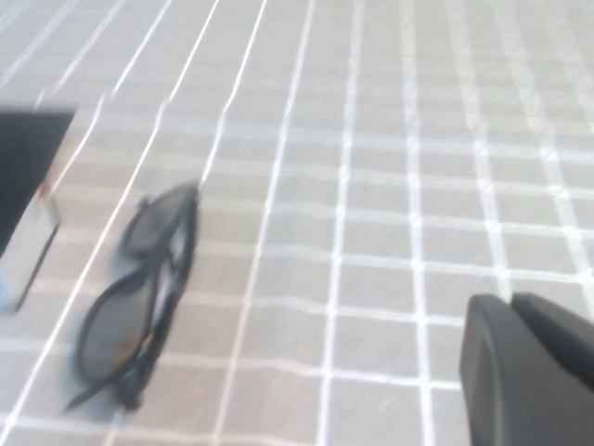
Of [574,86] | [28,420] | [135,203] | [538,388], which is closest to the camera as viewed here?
[538,388]

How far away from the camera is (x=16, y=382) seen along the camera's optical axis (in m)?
0.297

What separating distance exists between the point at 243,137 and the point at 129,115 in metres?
0.103

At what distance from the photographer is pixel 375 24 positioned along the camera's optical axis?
613mm

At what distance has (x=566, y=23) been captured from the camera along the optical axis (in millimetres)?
620

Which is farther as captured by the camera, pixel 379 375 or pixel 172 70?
pixel 172 70

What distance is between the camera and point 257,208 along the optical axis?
399 millimetres

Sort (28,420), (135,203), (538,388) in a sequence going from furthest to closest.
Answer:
1. (135,203)
2. (28,420)
3. (538,388)

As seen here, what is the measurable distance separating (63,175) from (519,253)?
1.078ft

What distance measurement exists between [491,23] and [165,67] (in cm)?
35.2

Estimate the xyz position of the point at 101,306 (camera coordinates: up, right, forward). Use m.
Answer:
(-0.041, -0.112, 0.328)

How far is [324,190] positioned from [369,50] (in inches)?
8.88

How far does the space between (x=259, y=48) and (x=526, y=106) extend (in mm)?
262

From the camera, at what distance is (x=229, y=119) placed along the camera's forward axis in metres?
0.481

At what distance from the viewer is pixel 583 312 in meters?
0.338

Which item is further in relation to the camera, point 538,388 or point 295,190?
point 295,190

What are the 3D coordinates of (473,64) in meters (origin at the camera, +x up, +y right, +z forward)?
(0.166, 0.174, 0.553)

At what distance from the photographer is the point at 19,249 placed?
1.070 feet

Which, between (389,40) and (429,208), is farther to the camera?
(389,40)

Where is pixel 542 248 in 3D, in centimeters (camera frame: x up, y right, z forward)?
(-0.9, 16.4, 37.6)

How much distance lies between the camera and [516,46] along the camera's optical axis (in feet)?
1.901

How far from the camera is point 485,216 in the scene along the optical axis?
1.307ft

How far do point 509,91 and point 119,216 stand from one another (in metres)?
0.361
